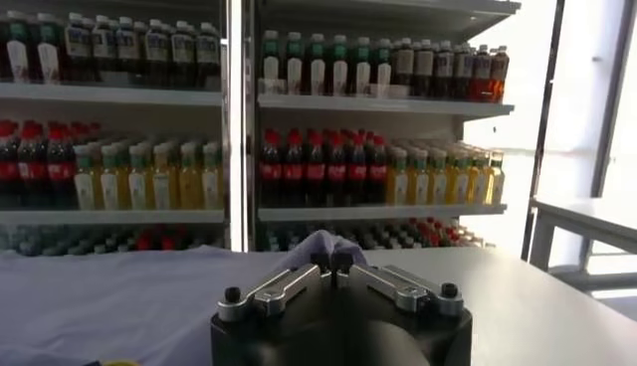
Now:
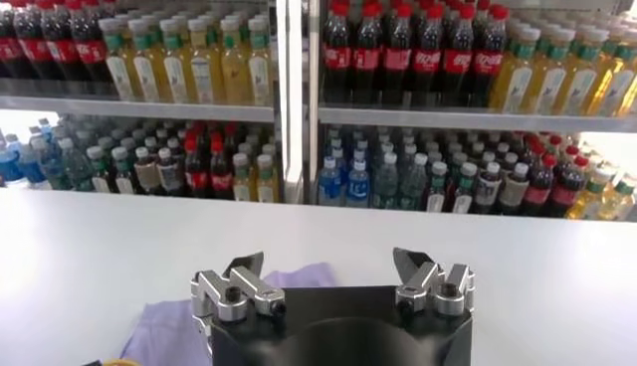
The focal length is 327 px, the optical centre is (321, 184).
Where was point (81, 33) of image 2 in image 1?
[55, 156]
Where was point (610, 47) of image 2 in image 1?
[451, 160]
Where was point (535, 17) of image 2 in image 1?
[405, 143]
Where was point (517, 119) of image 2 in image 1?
[405, 210]
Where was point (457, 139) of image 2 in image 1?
[369, 230]
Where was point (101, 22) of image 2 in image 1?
[75, 147]
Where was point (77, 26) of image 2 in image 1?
[53, 151]
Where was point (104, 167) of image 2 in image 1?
hidden
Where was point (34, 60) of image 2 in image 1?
[1, 178]
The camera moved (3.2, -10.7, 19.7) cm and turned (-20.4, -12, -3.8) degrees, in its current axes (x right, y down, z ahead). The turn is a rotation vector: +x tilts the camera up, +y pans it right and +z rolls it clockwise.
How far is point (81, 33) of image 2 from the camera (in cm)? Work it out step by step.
In image 1: (55, 156)
Lens distortion: small
With the camera's turn undone = (55, 156) rotated by (20.4, 12, 3.8) degrees = (140, 27)
Shift in x = 140 - 81 = 59 px
Pixels from centre = 140 - 321 = -181 px
Depth = (focal length * move right - pixels from centre * move ahead) / shift = (327 * 3.2 - (-181) * 19.7) / 59 = (1046.4 - (-3565.7)) / 59 = 4612.1 / 59 = 78.2 cm
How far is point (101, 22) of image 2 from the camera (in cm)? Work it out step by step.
In image 1: (75, 147)
Lens distortion: small
With the camera's turn undone = (75, 147) rotated by (20.4, 12, 3.8) degrees = (156, 17)
Shift in x = 156 - 101 = 55 px
Pixels from centre = 156 - 321 = -165 px
Depth = (focal length * move right - pixels from centre * move ahead) / shift = (327 * 3.2 - (-165) * 19.7) / 55 = (1046.4 - (-3250.5)) / 55 = 4296.9 / 55 = 78.1 cm
